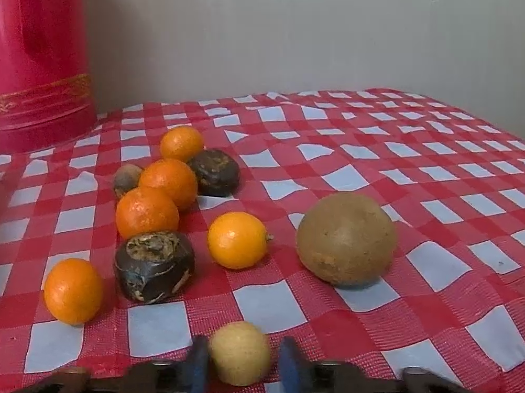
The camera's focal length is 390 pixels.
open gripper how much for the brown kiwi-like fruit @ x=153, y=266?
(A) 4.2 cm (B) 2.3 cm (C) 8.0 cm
A
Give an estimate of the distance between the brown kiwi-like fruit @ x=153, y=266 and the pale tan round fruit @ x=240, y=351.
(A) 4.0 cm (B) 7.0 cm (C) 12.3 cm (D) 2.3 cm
B
